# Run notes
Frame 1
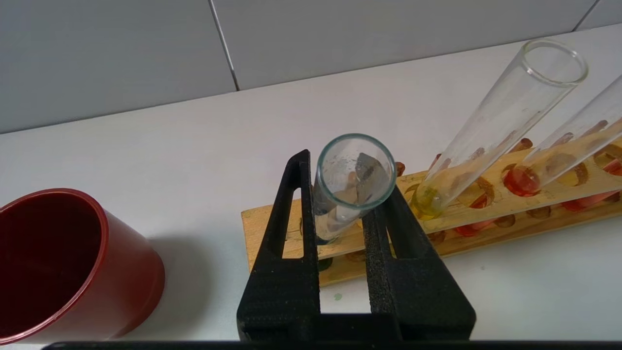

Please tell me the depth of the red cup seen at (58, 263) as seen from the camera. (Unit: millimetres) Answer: 222 mm
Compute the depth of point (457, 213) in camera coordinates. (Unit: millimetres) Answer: 168 mm
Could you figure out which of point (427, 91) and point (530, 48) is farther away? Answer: point (427, 91)
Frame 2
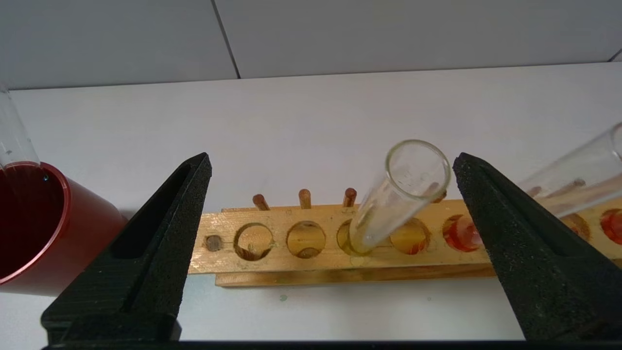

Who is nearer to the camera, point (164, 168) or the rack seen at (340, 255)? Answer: the rack seen at (340, 255)
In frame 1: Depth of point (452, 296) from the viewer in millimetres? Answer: 70 mm
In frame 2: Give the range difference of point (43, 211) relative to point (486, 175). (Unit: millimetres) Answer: 143 mm
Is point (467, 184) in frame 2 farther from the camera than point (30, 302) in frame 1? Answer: nope
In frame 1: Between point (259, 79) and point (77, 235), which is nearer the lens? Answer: point (77, 235)
